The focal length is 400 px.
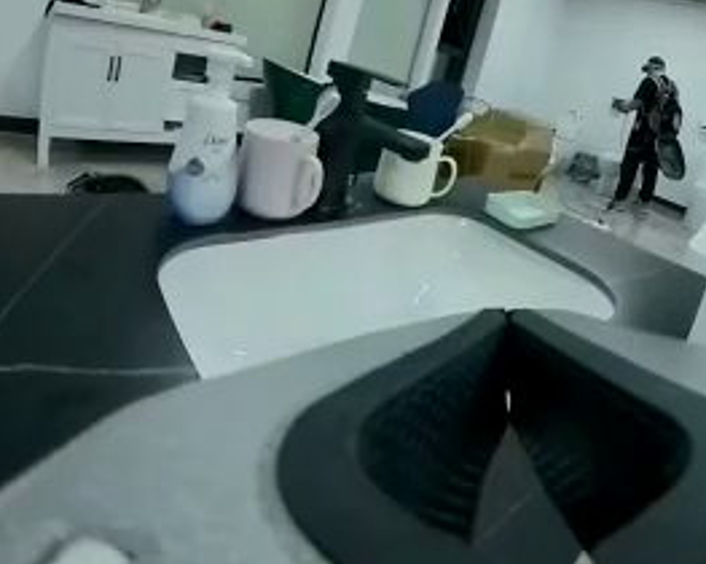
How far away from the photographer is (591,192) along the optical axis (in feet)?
11.955

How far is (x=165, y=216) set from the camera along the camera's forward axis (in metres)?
0.431

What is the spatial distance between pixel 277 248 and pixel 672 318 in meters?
0.442

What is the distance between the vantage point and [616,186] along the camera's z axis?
139.29 inches

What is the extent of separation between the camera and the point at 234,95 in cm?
267.8

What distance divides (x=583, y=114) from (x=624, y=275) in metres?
4.832

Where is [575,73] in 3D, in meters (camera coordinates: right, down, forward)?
(2.734, -2.514, 4.077)

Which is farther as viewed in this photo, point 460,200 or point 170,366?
point 460,200

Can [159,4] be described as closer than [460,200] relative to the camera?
No

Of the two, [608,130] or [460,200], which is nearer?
[460,200]

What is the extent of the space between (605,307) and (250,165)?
41.8cm

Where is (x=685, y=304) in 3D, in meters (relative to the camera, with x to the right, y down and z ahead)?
(0.402, 0.063, 0.417)

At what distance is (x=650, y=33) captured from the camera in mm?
3146

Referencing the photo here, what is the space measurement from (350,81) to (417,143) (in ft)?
0.366

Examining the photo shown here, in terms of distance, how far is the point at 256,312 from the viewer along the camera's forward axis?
350mm

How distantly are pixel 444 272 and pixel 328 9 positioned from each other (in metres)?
3.073

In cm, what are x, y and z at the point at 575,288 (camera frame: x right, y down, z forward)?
(25.6, 2.3, 44.7)

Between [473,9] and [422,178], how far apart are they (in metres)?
4.208

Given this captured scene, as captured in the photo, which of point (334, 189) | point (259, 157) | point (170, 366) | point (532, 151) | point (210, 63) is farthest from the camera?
point (532, 151)

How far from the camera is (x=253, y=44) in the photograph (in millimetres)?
2692

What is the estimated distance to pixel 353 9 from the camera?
2728 millimetres

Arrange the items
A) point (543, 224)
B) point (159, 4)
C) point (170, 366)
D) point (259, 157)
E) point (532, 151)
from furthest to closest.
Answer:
point (532, 151) → point (159, 4) → point (543, 224) → point (259, 157) → point (170, 366)

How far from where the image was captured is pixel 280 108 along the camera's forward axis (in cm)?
254.2
